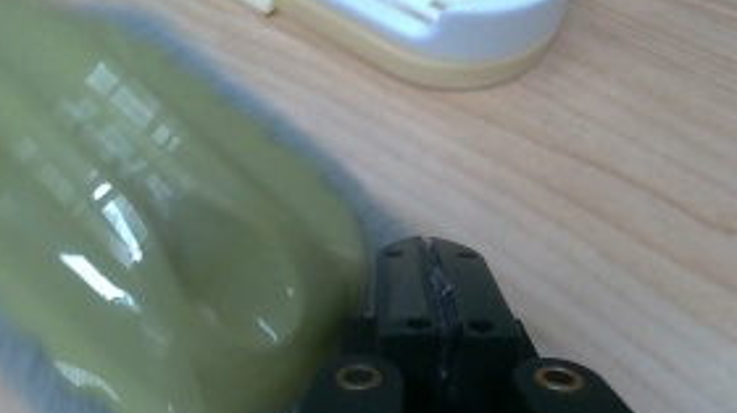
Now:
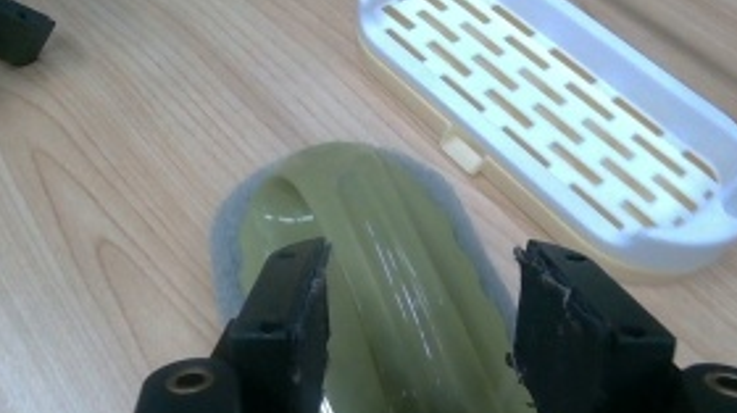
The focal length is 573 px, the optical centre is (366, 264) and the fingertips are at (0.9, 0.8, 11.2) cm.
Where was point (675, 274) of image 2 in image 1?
[506, 66]
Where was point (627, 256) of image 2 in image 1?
[442, 49]
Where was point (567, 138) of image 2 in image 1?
out of view
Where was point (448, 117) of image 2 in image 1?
out of view
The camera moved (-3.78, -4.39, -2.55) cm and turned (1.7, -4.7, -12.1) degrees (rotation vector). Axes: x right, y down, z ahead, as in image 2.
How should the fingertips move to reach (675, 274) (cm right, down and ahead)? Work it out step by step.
In image 1: (506, 66)
Lens distortion: small
Corrected for the turn = (506, 66) rotated by (-1.7, 4.7, 12.1) degrees = (593, 119)
Parallax in y = 119 - 274 = -155 px
Pixels from centre = 119 - 264 = -145 px
Depth = (focal length * move down - pixels from centre * move ahead) / parallax = (573 * (-4.39) - (-145) * (-2.55)) / (-155) = (-2515.47 - 369.75) / (-155) = -2885.22 / (-155) = 18.6 cm
Right of the camera = (x - centre x) * depth / focal length = (675 - 366) * 18.6 / 573 = 10.0 cm
Down from the camera = (y - centre y) * depth / focal length = (274 - 264) * 18.6 / 573 = 0.3 cm
From the fingertips = (right, down, depth) - fingertips = (10.0, 0.3, 18.6) - (0.9, 0.8, 11.2) = (9.1, -0.5, 7.4) cm
If I closed now, would that point be between the fingertips? no
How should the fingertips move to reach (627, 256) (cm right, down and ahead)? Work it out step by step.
In image 1: (442, 49)
Lens distortion: small
Corrected for the turn = (442, 49) rotated by (-1.7, 4.7, 12.1) degrees = (531, 90)
Parallax in y = 90 - 256 = -166 px
Pixels from centre = 90 - 264 = -174 px
Depth = (focal length * move down - pixels from centre * move ahead) / parallax = (573 * (-4.39) - (-174) * (-2.55)) / (-166) = (-2515.47 - 443.7) / (-166) = -2959.17 / (-166) = 17.8 cm
Right of the camera = (x - centre x) * depth / focal length = (627 - 366) * 17.8 / 573 = 8.1 cm
Down from the camera = (y - centre y) * depth / focal length = (256 - 264) * 17.8 / 573 = -0.2 cm
From the fingertips = (right, down, depth) - fingertips = (8.1, -0.2, 17.8) - (0.9, 0.8, 11.2) = (7.2, -1.0, 6.6) cm
If I closed now, would that point be between the fingertips? no
